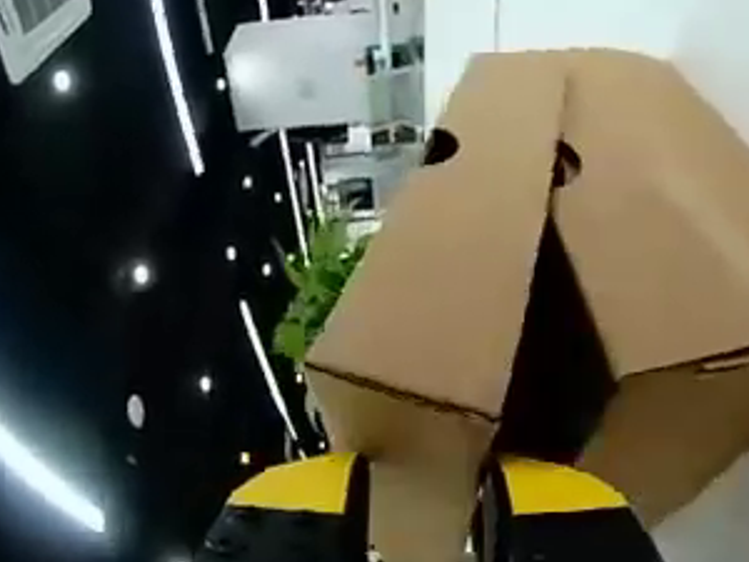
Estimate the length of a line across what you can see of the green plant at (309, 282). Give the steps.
Actual size ≈ 25.7 cm
Edges: (274, 347), (344, 220)
Size in the image = √((344 − 274)² + (347 − 220)²) = 145 px
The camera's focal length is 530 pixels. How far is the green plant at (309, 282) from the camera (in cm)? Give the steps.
Distance from the camera = focal length × actual size ÷ size in the image = 530 × 25.7 ÷ 145 = 93.9 cm
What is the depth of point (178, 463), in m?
3.587
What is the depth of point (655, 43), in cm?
22.4
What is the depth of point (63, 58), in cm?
256.2
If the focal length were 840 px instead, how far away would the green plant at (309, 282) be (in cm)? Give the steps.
Distance from the camera = focal length × actual size ÷ size in the image = 840 × 25.7 ÷ 145 = 148.9 cm
